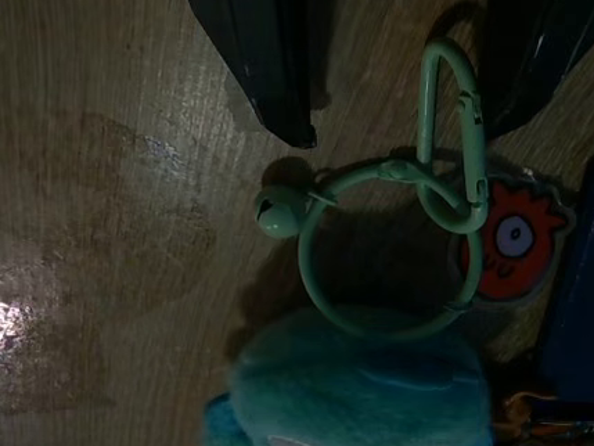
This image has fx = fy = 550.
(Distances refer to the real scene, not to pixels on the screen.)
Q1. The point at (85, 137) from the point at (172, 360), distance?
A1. About 3.2 inches

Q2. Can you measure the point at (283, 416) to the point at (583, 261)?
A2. About 3.2 inches

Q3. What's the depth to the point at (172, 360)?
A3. About 6.8 inches

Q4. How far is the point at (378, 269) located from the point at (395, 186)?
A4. About 1.1 inches

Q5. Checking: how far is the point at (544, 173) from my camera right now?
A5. About 4.8 inches

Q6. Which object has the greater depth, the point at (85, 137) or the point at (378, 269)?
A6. The point at (378, 269)

